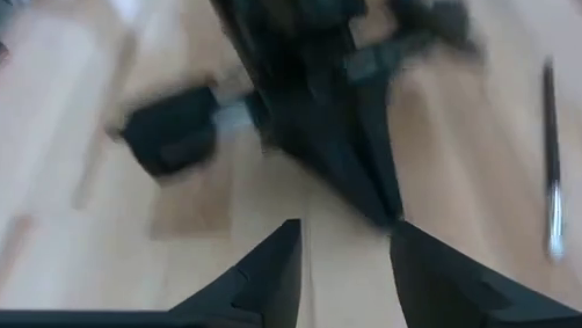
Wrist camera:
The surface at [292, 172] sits 219 mm from the camera.
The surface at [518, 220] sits 182 mm from the camera.
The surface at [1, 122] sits 281 mm from the camera.
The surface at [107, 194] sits 229 mm from the camera.
